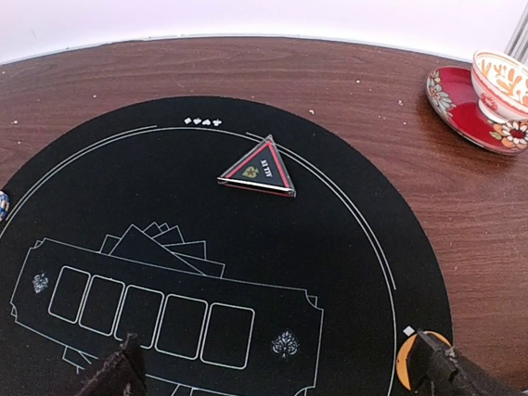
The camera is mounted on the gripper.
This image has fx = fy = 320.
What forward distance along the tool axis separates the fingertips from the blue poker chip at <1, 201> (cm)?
16.3 cm
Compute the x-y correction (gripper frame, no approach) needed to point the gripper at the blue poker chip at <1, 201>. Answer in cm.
30.0 cm to the left; 2.5 cm down
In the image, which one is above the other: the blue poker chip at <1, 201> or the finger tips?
the blue poker chip at <1, 201>
